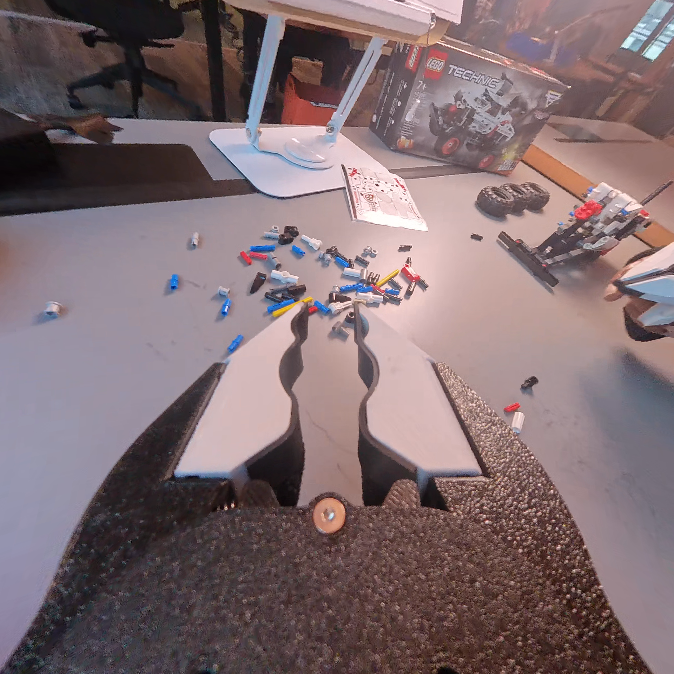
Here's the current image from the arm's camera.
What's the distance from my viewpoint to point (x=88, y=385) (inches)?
about 6.7 inches
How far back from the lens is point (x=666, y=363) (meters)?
about 0.331 meters
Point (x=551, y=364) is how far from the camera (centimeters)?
about 28.4 centimeters
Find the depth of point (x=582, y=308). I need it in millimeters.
about 357 millimeters
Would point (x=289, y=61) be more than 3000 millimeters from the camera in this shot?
no
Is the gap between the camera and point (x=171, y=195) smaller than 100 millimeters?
no
